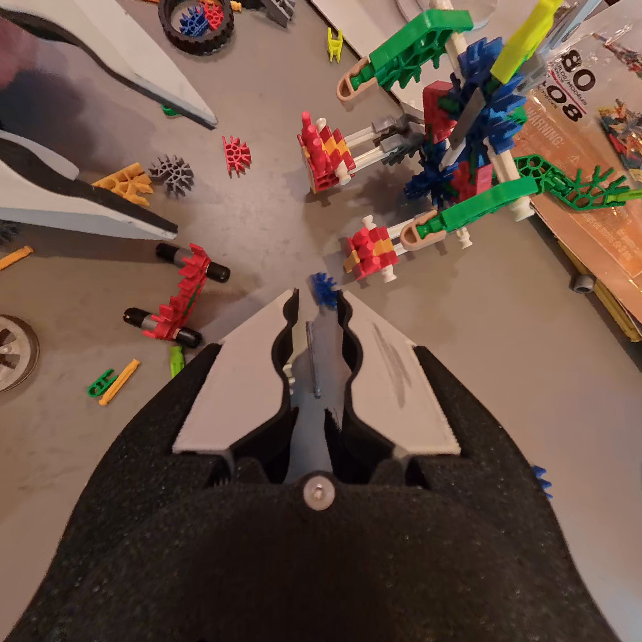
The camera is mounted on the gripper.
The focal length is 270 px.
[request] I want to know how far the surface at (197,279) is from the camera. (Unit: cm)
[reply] 13.8cm
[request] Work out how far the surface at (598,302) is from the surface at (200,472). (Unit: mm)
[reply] 248mm
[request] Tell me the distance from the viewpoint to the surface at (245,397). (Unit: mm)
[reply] 75mm
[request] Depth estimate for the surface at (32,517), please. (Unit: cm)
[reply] 12.5cm
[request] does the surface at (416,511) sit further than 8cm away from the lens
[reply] No
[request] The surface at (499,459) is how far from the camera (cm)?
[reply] 6.1cm
